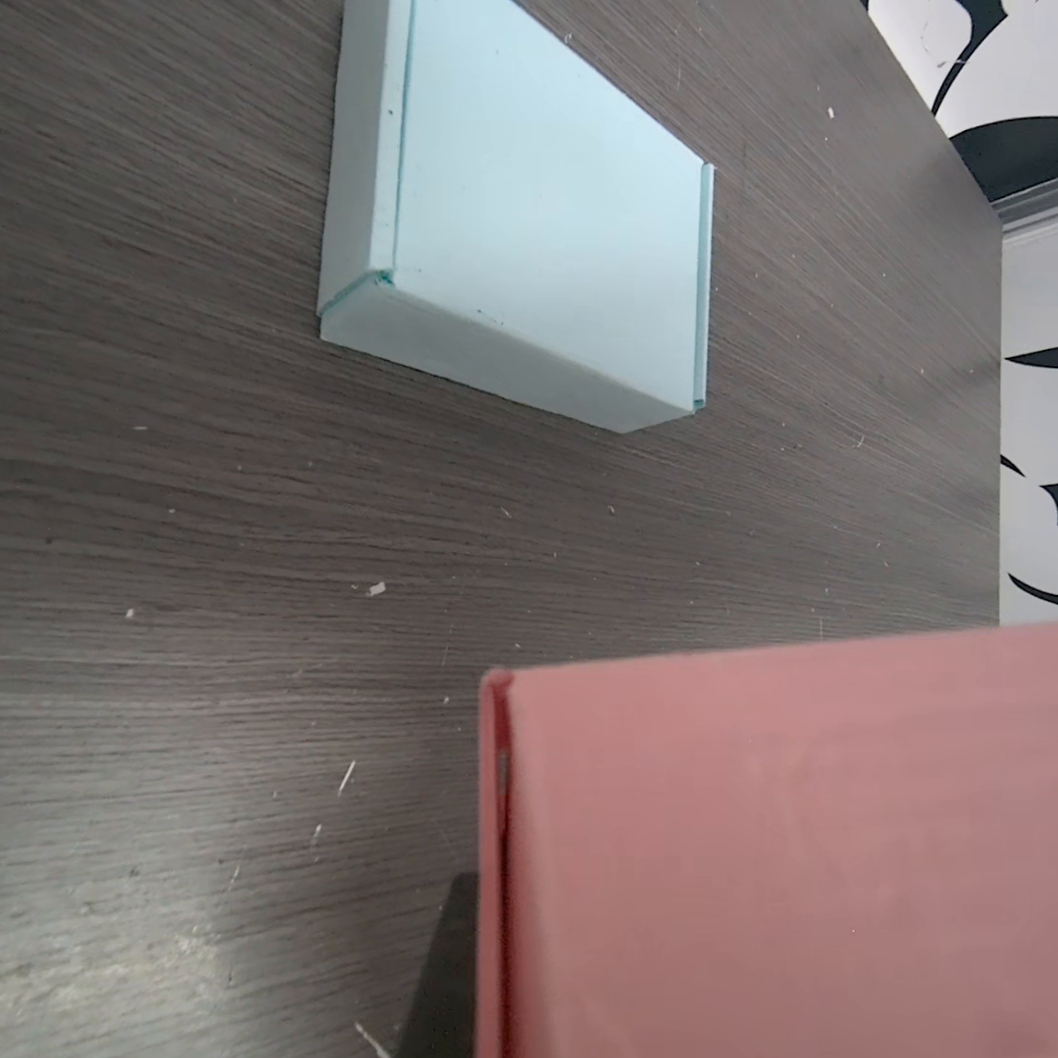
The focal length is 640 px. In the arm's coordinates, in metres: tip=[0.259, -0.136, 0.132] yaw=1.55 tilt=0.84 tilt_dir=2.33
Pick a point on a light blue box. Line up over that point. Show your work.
Light blue box: at (516, 235)
Spot straight below the gripper: (238, 762)
Gap right in the picture ≈ 0.066 m
Gap up in the picture ≈ 0.151 m
Picture right, in the arm's axes = (cos(yaw), sin(yaw)) = (cos(1.55), sin(1.55)) = (0.021, 1.000)
Picture up, in the arm's axes = (-sin(yaw), cos(yaw)) = (-1.000, 0.021)
Move = gap right × picture right + gap up × picture up = 0.066 × (0.021, 1.000) + 0.151 × (-1.000, 0.021) = (-0.150, 0.069) m
Target = tip + move = (0.259, -0.136) + (-0.150, 0.069) = (0.109, -0.067) m
Length of the move = √((-0.150)² + 0.069²) = 0.165 m
Lined up to begin with (within 0.02 m)? 0.165 ≥ 0.02, so no
